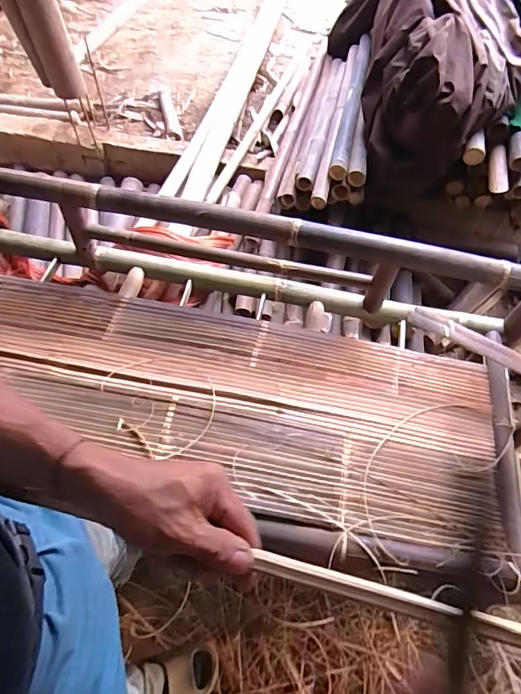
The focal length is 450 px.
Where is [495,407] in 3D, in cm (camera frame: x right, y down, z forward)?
(60.0, 15.3, 113.5)

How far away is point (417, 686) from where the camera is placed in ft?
1.02

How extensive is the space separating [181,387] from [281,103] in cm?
146.8

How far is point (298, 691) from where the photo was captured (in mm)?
1096

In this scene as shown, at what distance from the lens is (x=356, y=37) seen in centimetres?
184.8

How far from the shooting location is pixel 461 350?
61.58 inches

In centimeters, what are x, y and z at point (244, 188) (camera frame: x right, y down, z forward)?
(-5.8, -60.3, 167.5)

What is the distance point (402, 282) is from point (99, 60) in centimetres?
177.5

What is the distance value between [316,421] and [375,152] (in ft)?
3.00

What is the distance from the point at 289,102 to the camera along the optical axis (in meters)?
1.94

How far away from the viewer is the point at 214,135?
1782 mm

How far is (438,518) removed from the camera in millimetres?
1002

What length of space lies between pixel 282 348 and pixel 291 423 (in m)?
0.21

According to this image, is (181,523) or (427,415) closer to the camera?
(181,523)

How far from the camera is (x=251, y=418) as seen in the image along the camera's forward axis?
1.09 m

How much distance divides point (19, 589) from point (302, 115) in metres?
1.93

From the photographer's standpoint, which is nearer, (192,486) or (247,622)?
(192,486)

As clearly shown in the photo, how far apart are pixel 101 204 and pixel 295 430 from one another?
28.25 inches

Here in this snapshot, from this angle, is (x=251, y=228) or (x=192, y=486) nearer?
(x=192, y=486)

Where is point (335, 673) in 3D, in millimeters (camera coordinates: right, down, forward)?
(177, 739, 1110)

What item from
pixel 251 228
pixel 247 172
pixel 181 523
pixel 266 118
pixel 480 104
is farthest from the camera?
pixel 266 118

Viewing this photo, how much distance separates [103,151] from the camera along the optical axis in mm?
1775

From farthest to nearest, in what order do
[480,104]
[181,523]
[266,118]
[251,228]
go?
[266,118] → [480,104] → [251,228] → [181,523]
